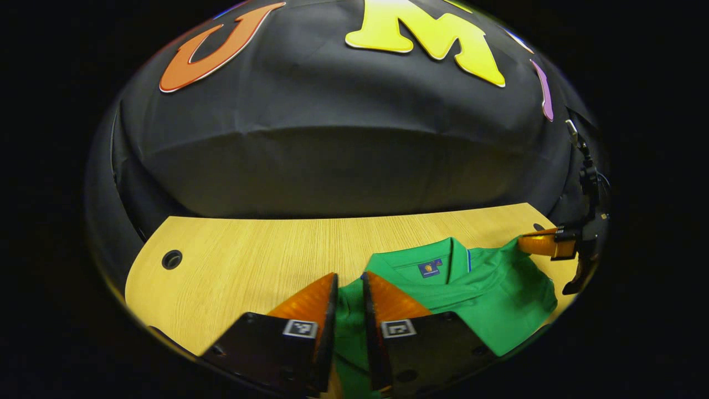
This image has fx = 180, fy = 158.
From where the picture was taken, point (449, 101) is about 21.4 cm away.
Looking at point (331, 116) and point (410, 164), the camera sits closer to point (331, 116).
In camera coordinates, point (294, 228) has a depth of 27.4 cm.
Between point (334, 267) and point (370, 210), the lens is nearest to point (334, 267).
